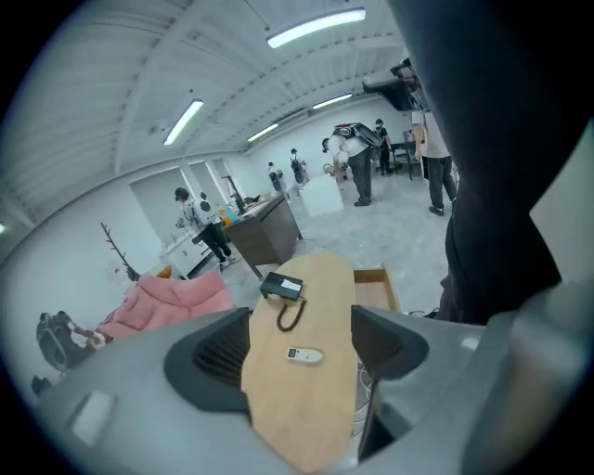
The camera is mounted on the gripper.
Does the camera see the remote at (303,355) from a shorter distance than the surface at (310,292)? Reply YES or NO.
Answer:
YES
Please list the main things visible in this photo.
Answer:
People, pink armchair, wooden board, black corded device, white handheld device, desk, ceiling lights
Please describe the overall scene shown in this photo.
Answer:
The photo shows a large, bright room with white walls and long ceiling lights, seen through a wide-angle lens. Several people are standing or working around the room, and one of them is bending forward. Parts of the gripper frame a light brown surface holding two small devices, with a pink upholstered seat to the left.
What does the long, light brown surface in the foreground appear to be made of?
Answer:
It appears to be made of wood.
